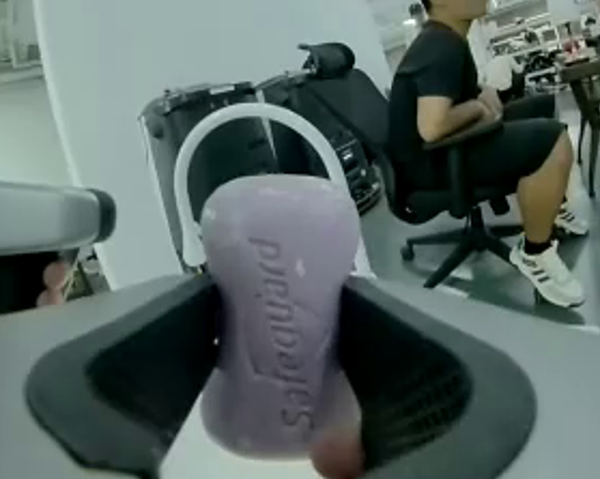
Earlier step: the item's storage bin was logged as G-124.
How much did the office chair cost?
I can't tell the chair's price from the photo.

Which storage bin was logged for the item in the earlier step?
The storage bin was logged as G-124.

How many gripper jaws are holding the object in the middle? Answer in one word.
Two

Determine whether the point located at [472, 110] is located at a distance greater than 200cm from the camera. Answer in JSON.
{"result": false}

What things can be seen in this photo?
Purple Safeguard soap bar, black gripper jaws, white loop, dark bags or cases, office chair, seated person

